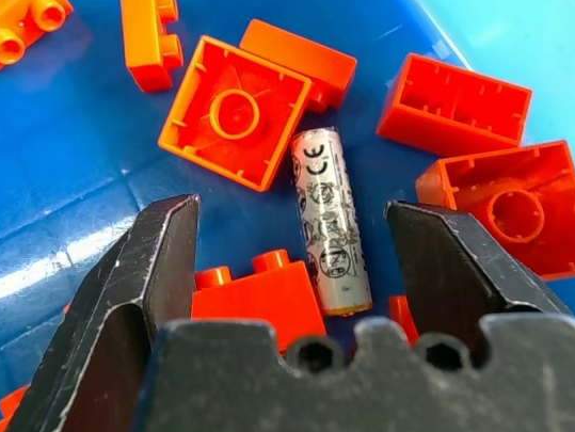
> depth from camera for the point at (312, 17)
14 centimeters
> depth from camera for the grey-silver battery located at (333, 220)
12 centimeters
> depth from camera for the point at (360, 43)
14 centimeters
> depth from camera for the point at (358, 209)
13 centimeters
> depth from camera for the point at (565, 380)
6 centimeters
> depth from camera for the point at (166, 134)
12 centimeters
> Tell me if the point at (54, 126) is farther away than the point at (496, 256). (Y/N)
Y
